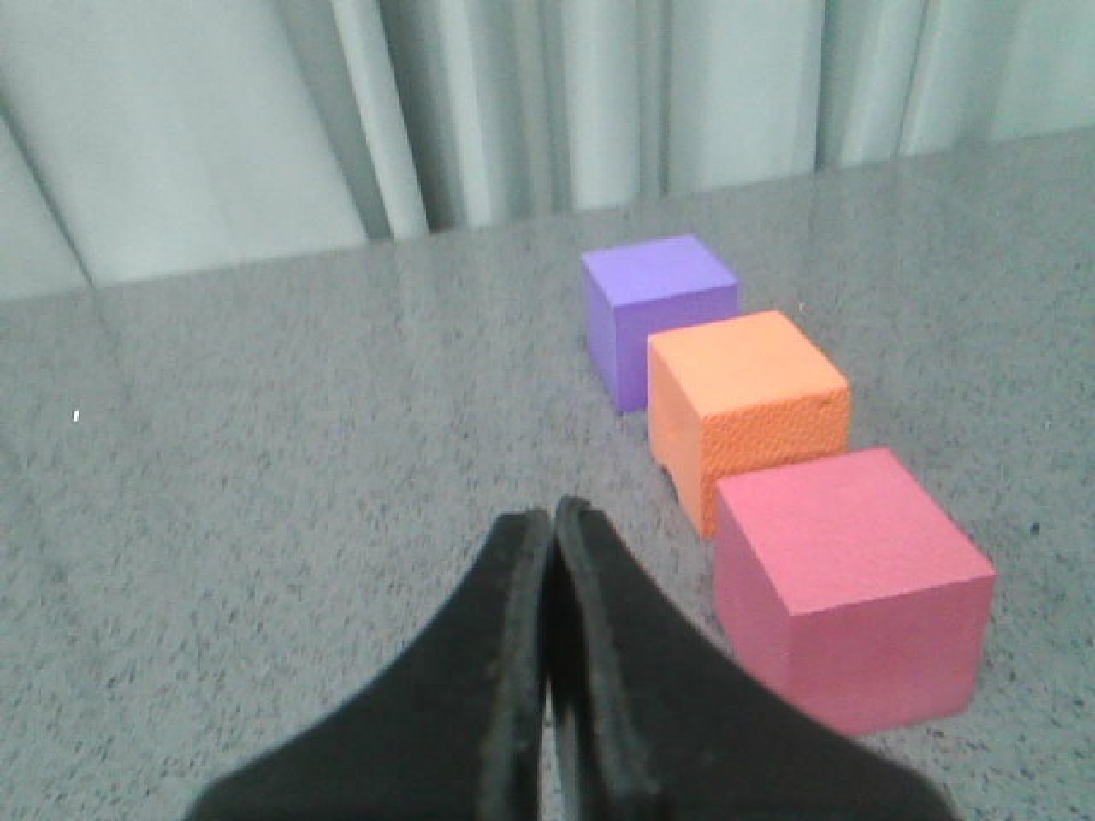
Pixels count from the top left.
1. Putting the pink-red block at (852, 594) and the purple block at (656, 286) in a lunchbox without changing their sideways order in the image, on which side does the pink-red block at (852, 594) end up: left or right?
right
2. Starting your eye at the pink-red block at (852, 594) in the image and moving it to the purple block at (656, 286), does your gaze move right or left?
left
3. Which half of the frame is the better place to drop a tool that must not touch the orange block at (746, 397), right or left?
left
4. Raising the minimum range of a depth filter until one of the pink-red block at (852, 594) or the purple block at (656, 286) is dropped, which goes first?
the pink-red block
